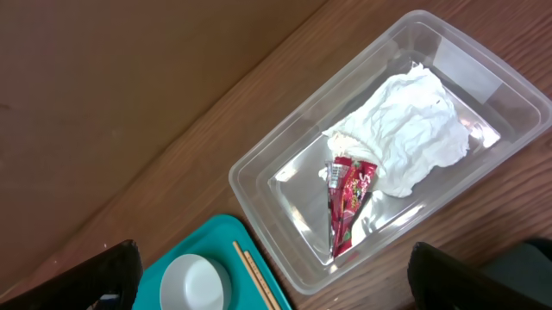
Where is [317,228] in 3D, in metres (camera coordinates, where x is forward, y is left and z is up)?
(0.425, -0.067, -0.114)

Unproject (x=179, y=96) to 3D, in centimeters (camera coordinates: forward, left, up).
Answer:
(48.4, 16.2, 10.0)

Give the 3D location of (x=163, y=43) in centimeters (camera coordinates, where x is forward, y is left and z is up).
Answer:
(38.9, 15.4, 15.5)

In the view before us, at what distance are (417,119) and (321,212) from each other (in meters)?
0.188

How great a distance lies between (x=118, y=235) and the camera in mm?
581

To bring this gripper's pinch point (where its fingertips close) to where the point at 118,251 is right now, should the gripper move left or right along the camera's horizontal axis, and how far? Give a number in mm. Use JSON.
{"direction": "left", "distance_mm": 46}

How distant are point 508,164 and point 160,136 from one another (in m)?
0.546

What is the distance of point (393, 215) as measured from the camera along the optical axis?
38.5cm

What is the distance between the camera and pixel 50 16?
0.970 ft

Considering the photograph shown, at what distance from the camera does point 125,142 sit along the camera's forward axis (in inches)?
19.63

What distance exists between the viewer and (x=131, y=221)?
57.4 cm

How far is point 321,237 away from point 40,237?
585 millimetres

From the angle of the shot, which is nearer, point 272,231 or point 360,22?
point 272,231

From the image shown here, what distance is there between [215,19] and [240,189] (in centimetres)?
24.7

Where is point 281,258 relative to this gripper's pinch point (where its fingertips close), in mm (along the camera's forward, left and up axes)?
(253, -10, -96)

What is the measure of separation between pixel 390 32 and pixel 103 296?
36.2cm

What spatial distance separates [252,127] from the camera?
1.651 feet

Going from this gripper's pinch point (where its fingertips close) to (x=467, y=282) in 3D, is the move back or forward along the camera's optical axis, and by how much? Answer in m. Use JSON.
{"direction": "back", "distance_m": 0.028}

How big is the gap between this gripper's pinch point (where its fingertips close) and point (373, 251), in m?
0.275

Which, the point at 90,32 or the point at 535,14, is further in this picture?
the point at 535,14

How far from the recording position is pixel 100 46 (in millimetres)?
347

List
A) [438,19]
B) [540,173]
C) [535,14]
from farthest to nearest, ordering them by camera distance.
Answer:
[535,14] → [540,173] → [438,19]

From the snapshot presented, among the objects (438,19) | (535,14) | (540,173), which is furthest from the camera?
(535,14)

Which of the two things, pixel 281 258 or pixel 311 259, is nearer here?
pixel 281 258

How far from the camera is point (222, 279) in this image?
44.0 cm

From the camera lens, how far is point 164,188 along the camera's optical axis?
55.7cm

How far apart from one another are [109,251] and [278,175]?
0.388 meters
